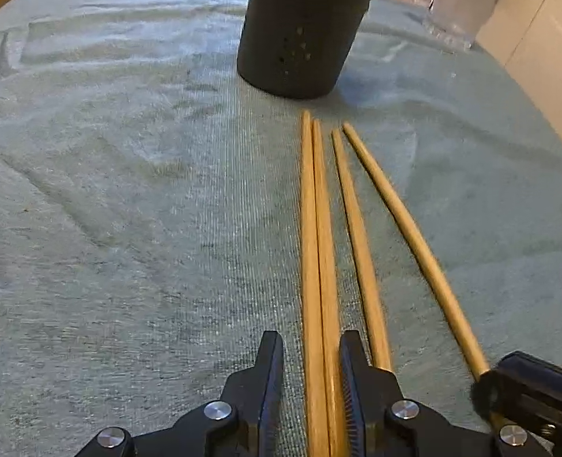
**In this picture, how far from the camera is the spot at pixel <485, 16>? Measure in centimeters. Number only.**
37.1

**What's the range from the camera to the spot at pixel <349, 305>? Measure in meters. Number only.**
0.145

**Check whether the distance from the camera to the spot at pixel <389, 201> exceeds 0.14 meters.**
yes

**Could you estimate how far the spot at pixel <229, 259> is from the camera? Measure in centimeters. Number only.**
14.9

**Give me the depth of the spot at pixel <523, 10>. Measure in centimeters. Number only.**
44.6

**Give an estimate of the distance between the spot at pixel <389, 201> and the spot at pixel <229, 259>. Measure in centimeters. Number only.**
9.1

